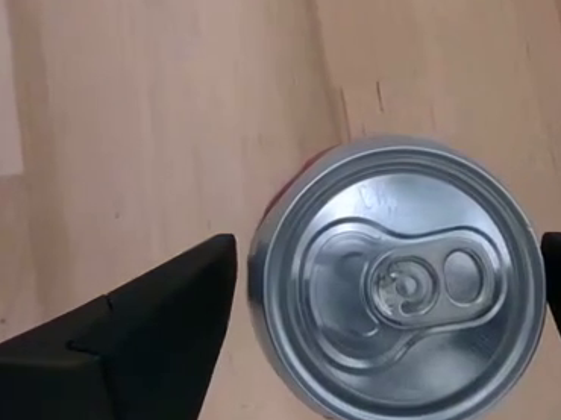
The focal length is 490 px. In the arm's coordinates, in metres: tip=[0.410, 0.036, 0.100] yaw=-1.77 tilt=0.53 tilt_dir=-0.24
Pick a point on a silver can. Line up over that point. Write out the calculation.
Silver can: pixel (398, 264)
Where the gripper would land: (395, 250)
Gap right in the image ≈ -0.002 m
Gap up in the image ≈ -0.002 m
Image right, in the arm's axes = (cos(yaw), sin(yaw)) = (cos(-1.77), sin(-1.77)) = (-0.198, -0.980)
Image up, in the arm's axes = (-sin(yaw), cos(yaw)) = (0.980, -0.198)
Move = gap right × image right + gap up × image up = -0.002 × (-0.198, -0.980) + (-0.002) × (0.980, -0.198) = (-0.002, 0.002) m
New position = tip + move = (0.410, 0.036) + (-0.002, 0.002) = (0.408, 0.038) m
Distance to move = √((-0.002)² + 0.002²) = 0.003 m
Lined up before the move (within 0.02 m)? 0.003 < 0.02, so yes
